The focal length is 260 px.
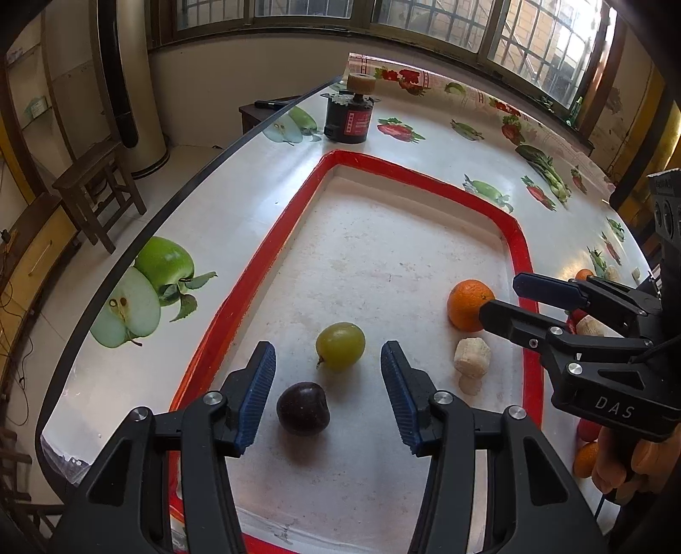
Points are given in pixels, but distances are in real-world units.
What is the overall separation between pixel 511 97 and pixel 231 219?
4.700 ft

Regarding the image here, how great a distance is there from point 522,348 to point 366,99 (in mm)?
330

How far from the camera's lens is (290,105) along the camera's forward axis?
1.020 feet

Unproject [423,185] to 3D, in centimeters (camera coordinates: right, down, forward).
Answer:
(9.4, -9.1, 23.2)

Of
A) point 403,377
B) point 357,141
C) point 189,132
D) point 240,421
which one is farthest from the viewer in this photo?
point 189,132

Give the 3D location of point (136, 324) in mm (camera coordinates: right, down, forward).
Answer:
(-126, 30, 139)

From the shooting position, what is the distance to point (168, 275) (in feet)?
0.532

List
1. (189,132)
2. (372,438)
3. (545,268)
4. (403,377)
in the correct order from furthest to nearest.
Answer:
(189,132)
(545,268)
(372,438)
(403,377)

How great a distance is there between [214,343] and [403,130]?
15.57 inches

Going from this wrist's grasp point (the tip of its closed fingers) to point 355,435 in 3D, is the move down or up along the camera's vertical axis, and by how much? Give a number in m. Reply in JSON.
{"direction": "down", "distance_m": 0.053}

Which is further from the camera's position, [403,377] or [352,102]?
[352,102]

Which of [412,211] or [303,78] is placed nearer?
[412,211]

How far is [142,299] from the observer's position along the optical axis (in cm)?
14.7

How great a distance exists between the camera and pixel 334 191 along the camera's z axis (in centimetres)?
23.8

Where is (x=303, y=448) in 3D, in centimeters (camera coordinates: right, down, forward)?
(-1.3, 9.2, 12.1)

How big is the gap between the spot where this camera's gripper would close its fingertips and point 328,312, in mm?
41

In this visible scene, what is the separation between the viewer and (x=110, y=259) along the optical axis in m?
1.031

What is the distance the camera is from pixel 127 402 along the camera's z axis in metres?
0.114

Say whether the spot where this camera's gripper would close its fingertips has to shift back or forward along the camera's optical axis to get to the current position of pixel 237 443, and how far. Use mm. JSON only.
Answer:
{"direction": "back", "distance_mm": 68}

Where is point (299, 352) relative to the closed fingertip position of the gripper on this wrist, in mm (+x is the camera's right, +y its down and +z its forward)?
(-16, 9, 22)

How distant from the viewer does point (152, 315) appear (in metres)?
0.147

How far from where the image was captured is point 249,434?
0.242 feet

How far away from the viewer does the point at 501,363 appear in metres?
0.159

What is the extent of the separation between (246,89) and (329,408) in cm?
167.2

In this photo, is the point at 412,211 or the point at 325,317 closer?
the point at 325,317

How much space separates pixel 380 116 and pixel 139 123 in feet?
5.443

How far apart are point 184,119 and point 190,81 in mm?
328
